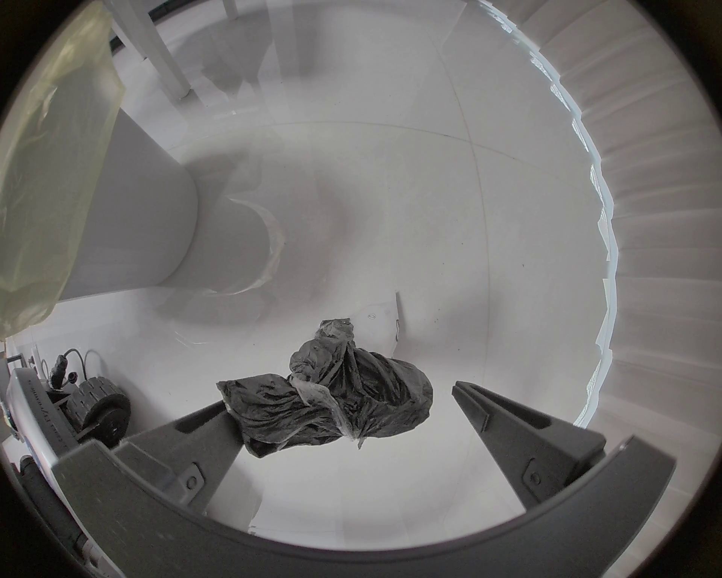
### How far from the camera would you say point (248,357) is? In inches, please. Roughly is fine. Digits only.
9

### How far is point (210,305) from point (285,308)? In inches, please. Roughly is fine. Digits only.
4

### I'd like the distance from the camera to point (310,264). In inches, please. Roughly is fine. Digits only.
9

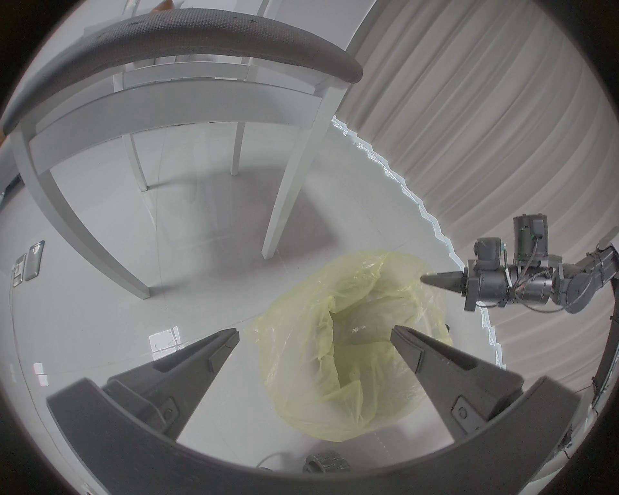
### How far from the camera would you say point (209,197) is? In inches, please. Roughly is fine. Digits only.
19

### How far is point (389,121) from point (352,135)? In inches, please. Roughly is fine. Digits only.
16

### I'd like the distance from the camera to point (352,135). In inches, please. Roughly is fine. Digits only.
54

